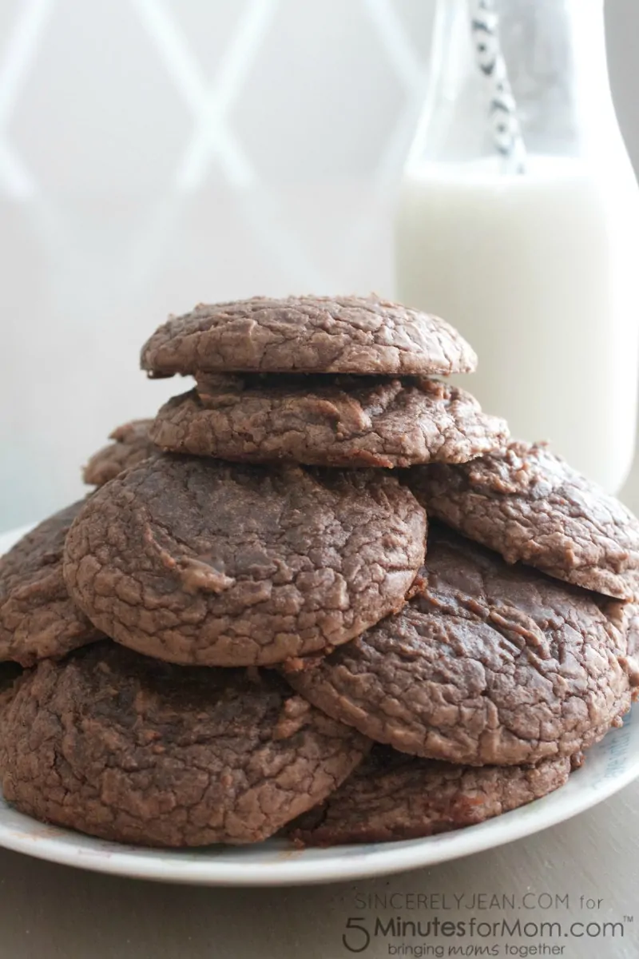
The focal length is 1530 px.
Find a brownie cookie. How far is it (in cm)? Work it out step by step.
Location: (243, 559)
Endpoints: (64, 567), (423, 551)
Apparent size = sqrt((423 - 64)^2 + (567 - 551)^2) = 359 px
Actual size ≈ 7.3 cm
Depth = focal length * actual size / apparent size = 1530 * 7.3 / 359 = 31.1 cm
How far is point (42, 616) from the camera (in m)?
0.33
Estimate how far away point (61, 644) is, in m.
0.32
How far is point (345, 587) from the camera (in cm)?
30.4
